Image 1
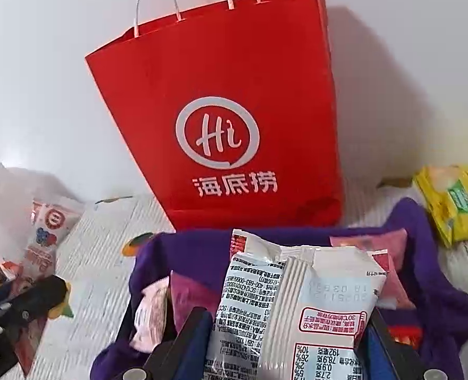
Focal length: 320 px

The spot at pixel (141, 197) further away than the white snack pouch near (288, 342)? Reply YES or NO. YES
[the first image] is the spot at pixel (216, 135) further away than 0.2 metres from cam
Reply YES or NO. YES
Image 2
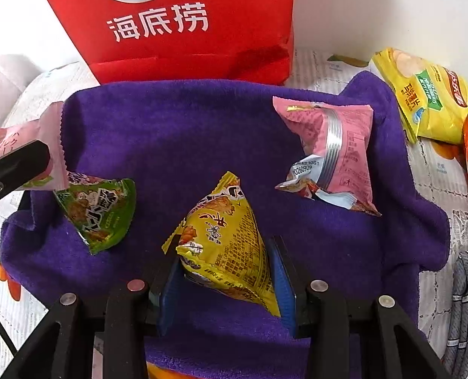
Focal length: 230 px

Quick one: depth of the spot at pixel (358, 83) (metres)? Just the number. 0.178
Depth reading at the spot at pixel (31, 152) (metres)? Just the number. 0.083
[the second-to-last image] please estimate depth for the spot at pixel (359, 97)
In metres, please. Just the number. 0.377
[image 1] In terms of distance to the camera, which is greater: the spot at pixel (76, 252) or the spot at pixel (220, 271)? spot at pixel (76, 252)
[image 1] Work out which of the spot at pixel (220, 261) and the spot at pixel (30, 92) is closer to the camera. spot at pixel (220, 261)
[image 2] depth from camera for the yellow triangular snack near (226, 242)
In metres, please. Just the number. 0.100
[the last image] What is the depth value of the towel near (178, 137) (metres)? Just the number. 0.197
